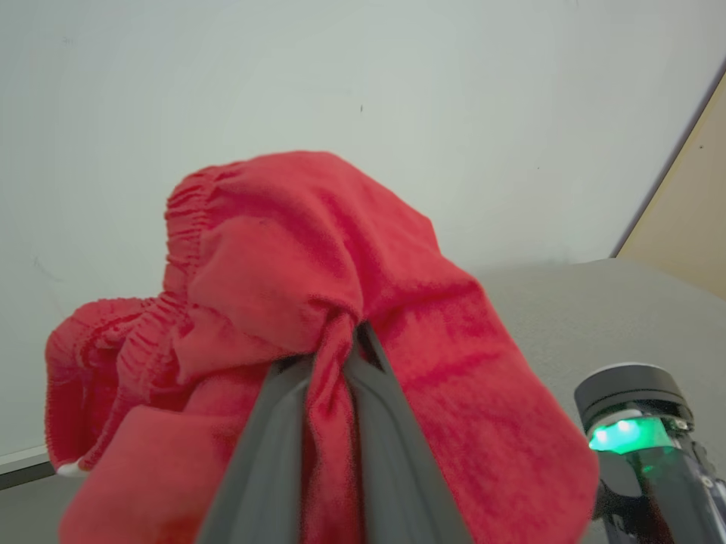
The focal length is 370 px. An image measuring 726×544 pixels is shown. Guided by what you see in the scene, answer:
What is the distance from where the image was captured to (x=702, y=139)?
4.135 feet

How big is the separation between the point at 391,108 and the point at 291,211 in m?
0.552

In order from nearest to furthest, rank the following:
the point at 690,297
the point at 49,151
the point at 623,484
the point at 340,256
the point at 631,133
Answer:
the point at 340,256, the point at 623,484, the point at 49,151, the point at 690,297, the point at 631,133

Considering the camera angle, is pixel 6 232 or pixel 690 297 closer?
pixel 6 232

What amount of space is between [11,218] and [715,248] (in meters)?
1.772

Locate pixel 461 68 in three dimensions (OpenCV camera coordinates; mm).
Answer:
(161, -335, 635)

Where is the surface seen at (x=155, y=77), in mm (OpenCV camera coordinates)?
(-219, -208, 372)

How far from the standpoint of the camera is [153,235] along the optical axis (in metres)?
0.445

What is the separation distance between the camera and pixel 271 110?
47.1cm

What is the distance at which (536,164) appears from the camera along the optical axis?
90.5 cm

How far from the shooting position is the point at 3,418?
419 mm

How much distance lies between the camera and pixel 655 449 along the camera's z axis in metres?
0.152

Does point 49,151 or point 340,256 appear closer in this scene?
point 340,256

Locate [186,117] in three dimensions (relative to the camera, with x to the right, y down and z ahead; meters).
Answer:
(-0.202, -0.179, 0.409)

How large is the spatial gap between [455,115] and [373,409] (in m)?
0.696

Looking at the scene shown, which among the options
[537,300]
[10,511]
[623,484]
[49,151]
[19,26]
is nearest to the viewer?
[623,484]

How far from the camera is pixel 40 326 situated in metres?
0.402

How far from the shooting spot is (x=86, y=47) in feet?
1.061

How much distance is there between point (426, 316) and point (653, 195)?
67.53 inches

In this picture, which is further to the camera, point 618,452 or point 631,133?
point 631,133

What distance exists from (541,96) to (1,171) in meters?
0.894

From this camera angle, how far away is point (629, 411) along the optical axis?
16.8 cm

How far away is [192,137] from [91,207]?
0.464ft
